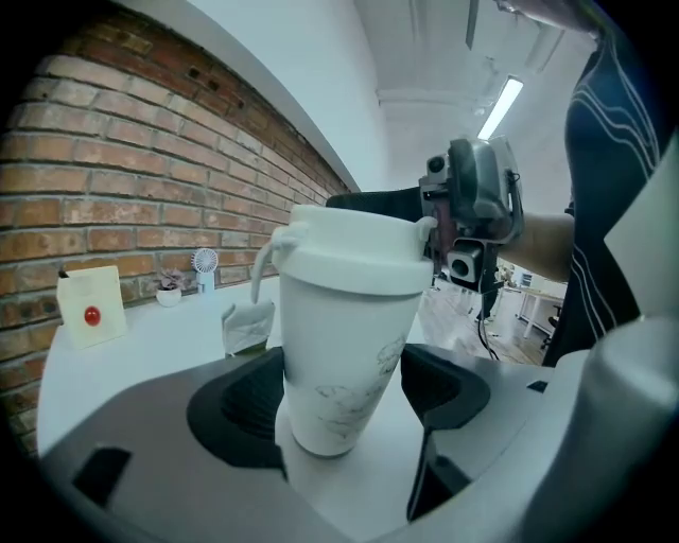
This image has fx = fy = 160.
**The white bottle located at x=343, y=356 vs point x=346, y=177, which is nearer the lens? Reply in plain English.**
Checking the white bottle located at x=343, y=356 against point x=346, y=177, the one with less depth is the white bottle located at x=343, y=356.

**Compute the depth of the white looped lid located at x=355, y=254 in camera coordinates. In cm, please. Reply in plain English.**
In camera coordinates, the white looped lid located at x=355, y=254 has a depth of 5.0 centimetres.

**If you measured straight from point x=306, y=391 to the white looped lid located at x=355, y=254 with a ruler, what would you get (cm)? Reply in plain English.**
Straight-line distance, point x=306, y=391 to the white looped lid located at x=355, y=254: 7.4 centimetres.

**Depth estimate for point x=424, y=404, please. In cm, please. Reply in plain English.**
The camera's distance to point x=424, y=404 comes out to 6.1 centimetres.

